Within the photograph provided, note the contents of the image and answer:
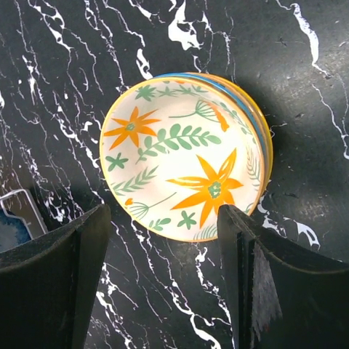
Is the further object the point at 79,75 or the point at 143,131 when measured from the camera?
the point at 79,75

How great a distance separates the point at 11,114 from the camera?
421mm

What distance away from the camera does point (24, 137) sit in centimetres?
41.7

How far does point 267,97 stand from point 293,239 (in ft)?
0.429

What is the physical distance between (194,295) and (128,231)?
0.110 m

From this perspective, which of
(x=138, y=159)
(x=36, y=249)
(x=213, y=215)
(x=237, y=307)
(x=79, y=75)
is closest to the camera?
(x=36, y=249)

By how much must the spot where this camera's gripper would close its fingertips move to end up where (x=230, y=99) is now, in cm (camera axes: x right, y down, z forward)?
(3.8, -6.2, 1.7)

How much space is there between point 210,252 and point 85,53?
26.5cm

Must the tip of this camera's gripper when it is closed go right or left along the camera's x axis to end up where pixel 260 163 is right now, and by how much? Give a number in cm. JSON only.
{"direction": "right", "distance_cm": 5.8}

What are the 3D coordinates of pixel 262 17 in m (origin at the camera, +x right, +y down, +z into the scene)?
(0.072, -0.128, 0.232)

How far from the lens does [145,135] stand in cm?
23.7

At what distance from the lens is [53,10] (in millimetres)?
338

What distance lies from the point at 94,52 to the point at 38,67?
3.95 inches

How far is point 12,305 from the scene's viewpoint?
0.061 m

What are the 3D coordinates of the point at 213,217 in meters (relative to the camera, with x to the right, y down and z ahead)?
(0.030, 0.033, 0.218)

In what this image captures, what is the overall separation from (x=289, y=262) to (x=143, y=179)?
0.590 feet

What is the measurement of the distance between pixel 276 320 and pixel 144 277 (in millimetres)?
315

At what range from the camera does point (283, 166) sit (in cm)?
25.1

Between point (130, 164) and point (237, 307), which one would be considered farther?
point (130, 164)

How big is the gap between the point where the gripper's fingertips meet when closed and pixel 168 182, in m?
0.100

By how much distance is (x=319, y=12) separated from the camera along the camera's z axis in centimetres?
21.3

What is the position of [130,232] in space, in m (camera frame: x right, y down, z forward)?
(-0.055, 0.074, 0.360)

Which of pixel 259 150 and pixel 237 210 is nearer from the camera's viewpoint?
pixel 237 210

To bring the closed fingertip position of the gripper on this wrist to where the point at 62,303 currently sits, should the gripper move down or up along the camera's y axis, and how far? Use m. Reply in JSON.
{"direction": "down", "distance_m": 0.022}

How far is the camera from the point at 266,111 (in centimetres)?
24.8

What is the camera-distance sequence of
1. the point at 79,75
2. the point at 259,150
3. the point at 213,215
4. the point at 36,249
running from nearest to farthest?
the point at 36,249 → the point at 259,150 → the point at 213,215 → the point at 79,75

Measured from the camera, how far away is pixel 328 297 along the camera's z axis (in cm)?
5.1
